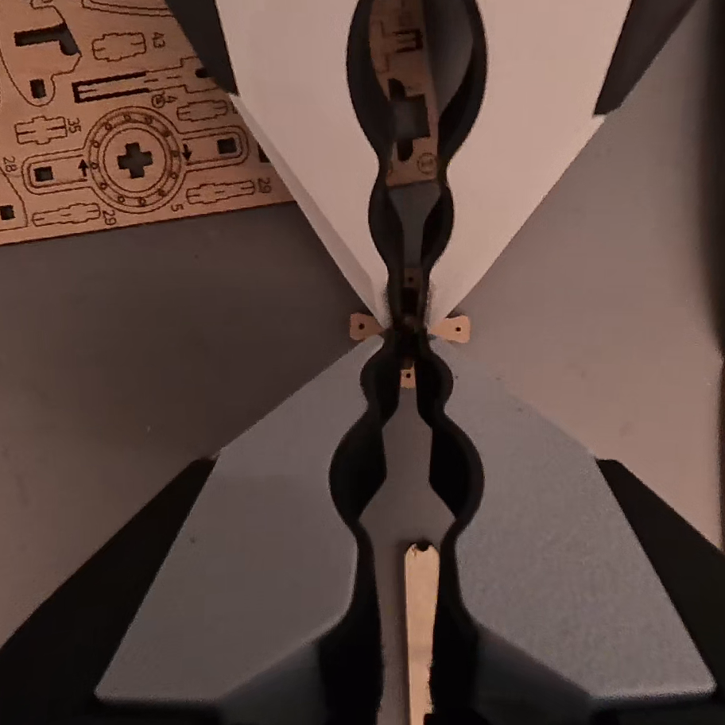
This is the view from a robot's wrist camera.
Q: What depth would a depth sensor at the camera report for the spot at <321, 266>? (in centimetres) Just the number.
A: 16.1
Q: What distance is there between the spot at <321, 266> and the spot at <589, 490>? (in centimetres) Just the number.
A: 9.5
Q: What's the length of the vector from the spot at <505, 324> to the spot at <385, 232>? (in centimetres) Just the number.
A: 4.5
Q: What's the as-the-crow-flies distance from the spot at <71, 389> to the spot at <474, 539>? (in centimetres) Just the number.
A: 12.5
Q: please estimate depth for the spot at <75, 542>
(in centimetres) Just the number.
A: 17.1
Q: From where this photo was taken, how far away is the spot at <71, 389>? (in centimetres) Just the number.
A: 16.9
